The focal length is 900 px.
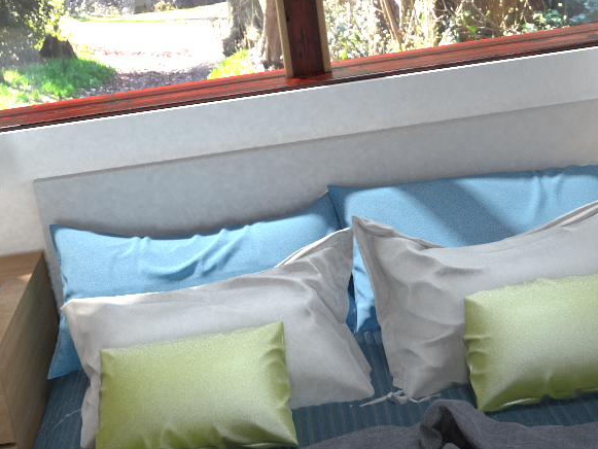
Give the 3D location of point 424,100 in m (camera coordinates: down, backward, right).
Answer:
(-0.38, -2.75, 0.39)

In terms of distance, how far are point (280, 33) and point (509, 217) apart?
2.90 feet

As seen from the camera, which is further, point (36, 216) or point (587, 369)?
point (36, 216)

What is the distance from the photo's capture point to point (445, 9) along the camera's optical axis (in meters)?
2.78

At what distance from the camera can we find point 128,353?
7.39 feet

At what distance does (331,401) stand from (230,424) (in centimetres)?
30

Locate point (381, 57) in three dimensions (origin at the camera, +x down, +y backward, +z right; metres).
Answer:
(-0.53, -2.83, 0.26)

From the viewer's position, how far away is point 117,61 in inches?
109

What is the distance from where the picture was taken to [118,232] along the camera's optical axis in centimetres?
281

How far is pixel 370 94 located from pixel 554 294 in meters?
0.85

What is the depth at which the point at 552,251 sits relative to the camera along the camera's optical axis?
236 centimetres

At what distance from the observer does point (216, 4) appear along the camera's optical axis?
8.94 feet

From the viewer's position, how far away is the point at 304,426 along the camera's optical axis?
2.22 m

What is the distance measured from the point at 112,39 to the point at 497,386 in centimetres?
152

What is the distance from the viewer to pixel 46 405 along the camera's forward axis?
2697mm

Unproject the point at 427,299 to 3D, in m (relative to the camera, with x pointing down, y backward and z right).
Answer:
(0.18, -2.32, 0.32)

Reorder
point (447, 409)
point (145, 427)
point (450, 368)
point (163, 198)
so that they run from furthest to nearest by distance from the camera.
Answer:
point (163, 198)
point (450, 368)
point (145, 427)
point (447, 409)

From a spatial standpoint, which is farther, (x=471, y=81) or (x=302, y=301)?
(x=471, y=81)

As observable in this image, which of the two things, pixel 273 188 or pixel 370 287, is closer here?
pixel 370 287

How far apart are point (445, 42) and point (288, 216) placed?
0.75 m

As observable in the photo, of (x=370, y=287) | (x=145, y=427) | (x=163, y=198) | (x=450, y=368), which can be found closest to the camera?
(x=145, y=427)

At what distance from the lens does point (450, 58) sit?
9.10 ft

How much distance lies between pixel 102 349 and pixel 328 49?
1147 millimetres
